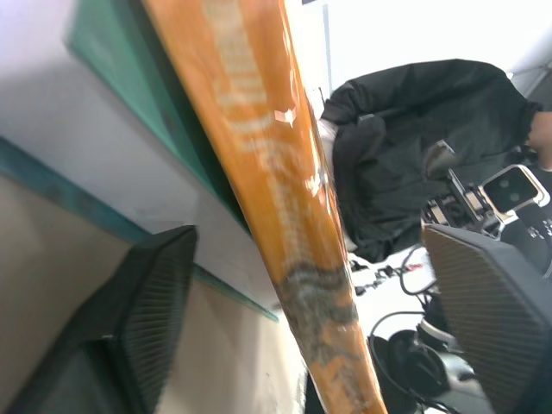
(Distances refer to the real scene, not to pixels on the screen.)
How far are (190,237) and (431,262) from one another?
0.067m

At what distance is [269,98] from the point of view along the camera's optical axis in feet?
0.239

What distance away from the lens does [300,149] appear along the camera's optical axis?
79mm

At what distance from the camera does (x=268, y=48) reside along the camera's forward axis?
0.229 feet

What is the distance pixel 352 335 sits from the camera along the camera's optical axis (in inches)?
4.57

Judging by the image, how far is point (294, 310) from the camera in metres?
0.104

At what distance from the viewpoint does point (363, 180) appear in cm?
82.1

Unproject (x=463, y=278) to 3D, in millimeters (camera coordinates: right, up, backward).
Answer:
(45, -17, -81)

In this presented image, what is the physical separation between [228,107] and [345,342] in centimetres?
8.3

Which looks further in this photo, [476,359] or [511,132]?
[511,132]

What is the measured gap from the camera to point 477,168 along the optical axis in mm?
909

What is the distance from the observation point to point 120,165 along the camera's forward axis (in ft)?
0.234

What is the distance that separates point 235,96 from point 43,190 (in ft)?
0.143

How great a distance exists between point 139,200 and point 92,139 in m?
0.023

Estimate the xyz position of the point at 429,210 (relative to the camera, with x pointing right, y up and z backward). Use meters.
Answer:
(0.191, -0.002, -0.421)

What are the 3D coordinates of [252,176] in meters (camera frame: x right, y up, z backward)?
(-0.005, 0.007, -0.079)

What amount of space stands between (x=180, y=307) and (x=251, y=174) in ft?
0.122

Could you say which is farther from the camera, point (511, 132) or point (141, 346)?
point (511, 132)

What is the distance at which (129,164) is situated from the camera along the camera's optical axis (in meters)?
0.071

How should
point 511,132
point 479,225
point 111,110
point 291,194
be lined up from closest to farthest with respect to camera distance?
point 111,110
point 291,194
point 479,225
point 511,132

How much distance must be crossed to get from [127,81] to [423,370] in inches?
17.08

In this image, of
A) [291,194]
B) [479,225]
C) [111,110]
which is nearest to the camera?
[111,110]

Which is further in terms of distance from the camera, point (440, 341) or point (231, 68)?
point (440, 341)
